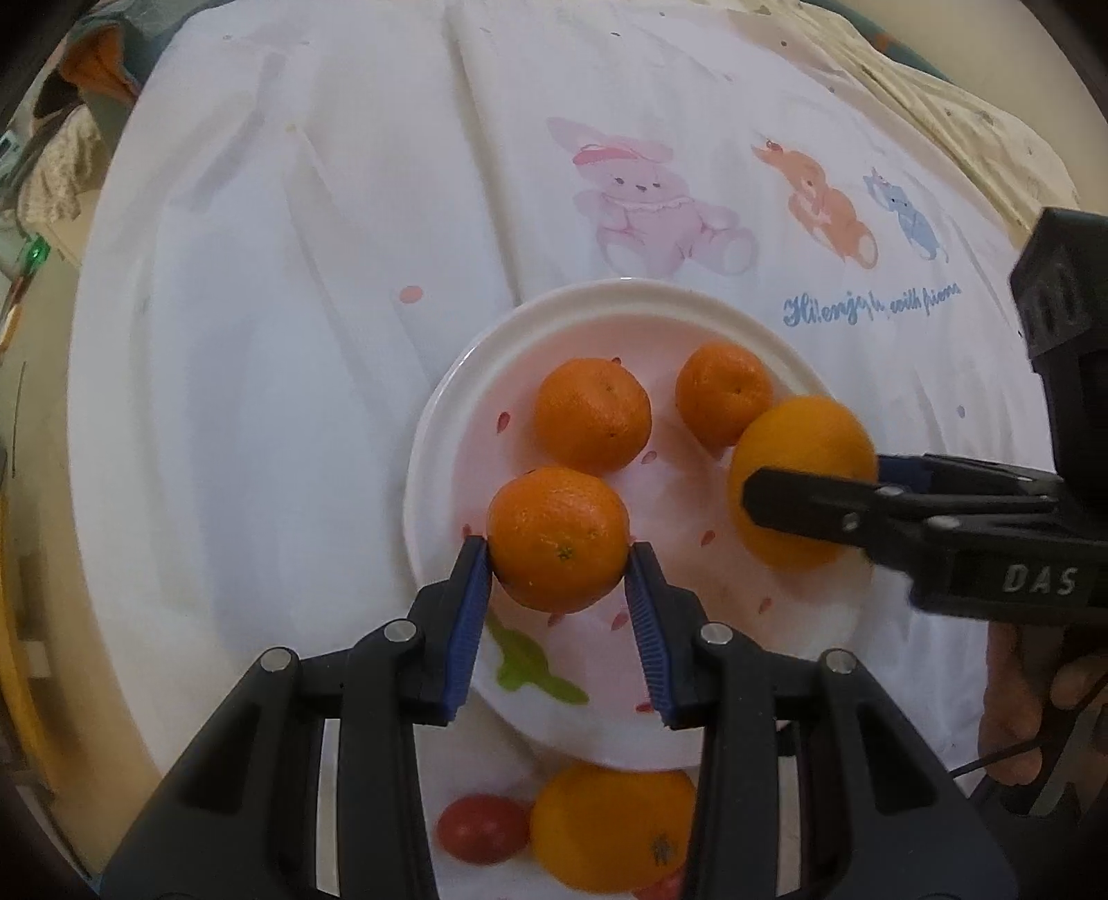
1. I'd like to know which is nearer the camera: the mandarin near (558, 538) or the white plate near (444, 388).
mandarin
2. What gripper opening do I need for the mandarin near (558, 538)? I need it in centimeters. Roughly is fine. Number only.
4
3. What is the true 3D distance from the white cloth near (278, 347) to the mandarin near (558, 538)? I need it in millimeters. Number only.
145
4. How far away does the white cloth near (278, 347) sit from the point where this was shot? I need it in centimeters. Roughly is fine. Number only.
15
